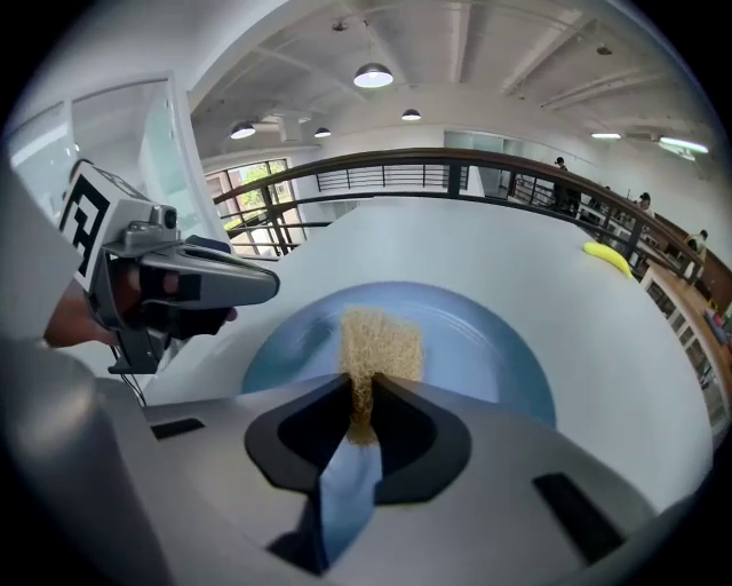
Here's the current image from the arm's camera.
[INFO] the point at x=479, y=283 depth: 0.24 m.
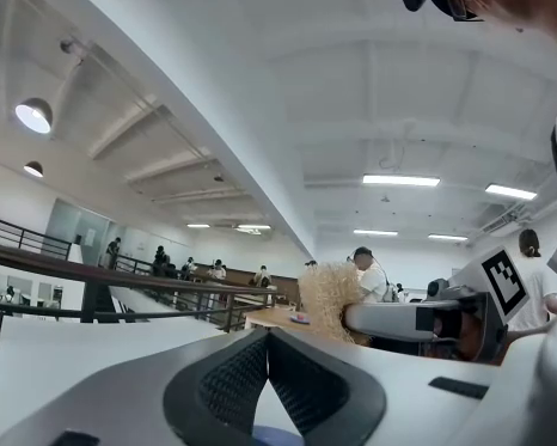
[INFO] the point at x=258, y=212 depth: 6.29 m.
